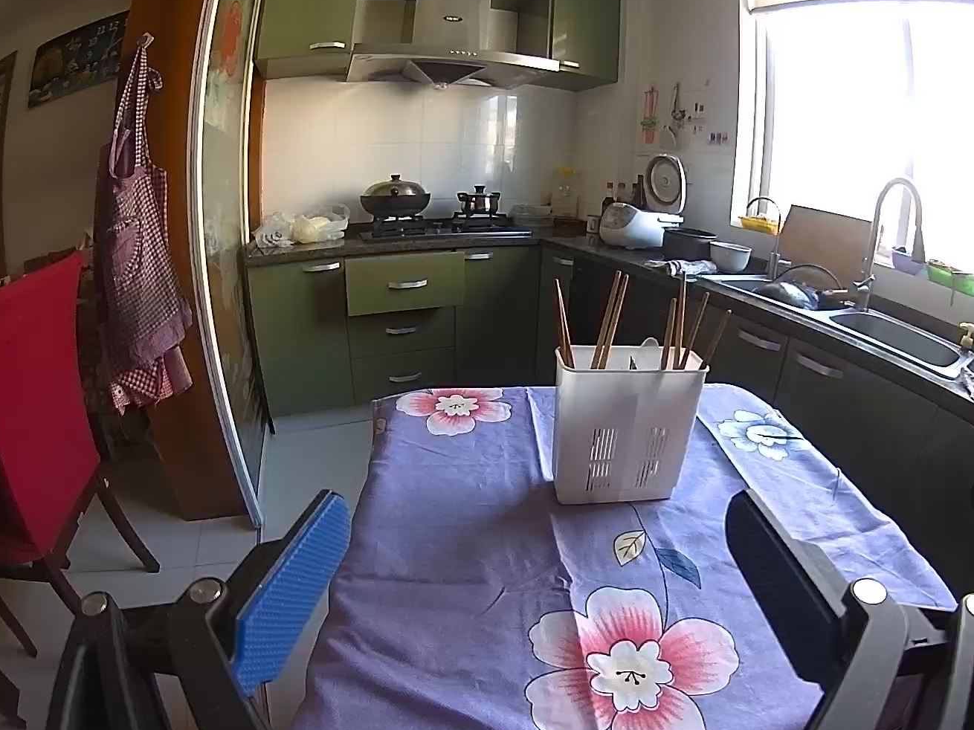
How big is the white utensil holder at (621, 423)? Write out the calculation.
Physical size ≈ 16.3 cm
Edges: (630, 346), (630, 500)
Size in pixels = 500 - 346 = 154 px
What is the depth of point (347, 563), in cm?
36.3
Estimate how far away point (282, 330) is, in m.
1.63
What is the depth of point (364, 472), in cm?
163.2
